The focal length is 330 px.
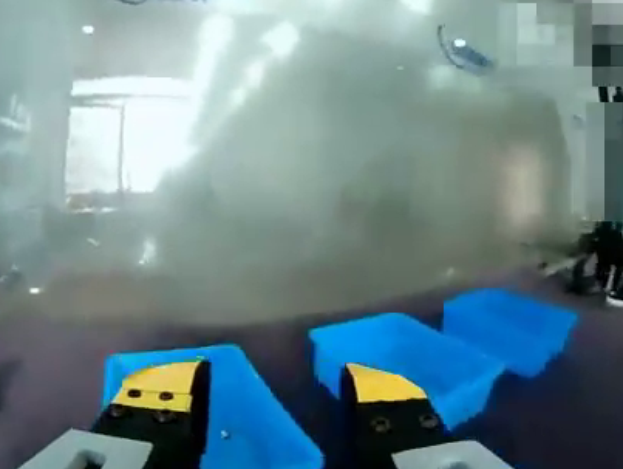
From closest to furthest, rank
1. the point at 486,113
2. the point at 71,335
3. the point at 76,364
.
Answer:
the point at 76,364 < the point at 71,335 < the point at 486,113

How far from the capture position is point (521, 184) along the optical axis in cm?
78.5

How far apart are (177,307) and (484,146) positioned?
72.5 centimetres

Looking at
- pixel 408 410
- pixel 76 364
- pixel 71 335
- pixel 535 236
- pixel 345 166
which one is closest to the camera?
pixel 408 410

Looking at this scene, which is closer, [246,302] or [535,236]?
[246,302]

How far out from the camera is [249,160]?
1.502 ft

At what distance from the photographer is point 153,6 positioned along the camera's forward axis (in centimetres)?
35.4

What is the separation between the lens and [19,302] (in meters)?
0.336

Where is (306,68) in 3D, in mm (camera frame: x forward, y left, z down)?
(471, 3, -259)

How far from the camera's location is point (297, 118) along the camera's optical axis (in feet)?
1.569

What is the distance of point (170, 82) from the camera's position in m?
0.390

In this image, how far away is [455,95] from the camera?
2.035ft

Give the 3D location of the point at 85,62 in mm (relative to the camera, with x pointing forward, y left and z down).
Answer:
(330, 308, -239)

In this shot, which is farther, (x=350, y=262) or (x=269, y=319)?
(x=350, y=262)

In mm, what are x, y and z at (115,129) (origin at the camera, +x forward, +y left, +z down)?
(369, 262, -142)

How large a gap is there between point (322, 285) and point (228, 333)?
182 millimetres

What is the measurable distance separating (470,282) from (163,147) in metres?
0.670

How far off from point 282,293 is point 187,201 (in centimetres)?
20.4

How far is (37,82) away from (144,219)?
26.6 cm

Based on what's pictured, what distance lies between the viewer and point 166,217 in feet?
1.380

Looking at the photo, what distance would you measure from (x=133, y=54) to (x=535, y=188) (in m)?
1.052

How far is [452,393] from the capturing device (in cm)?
21.4

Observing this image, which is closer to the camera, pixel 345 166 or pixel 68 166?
pixel 68 166
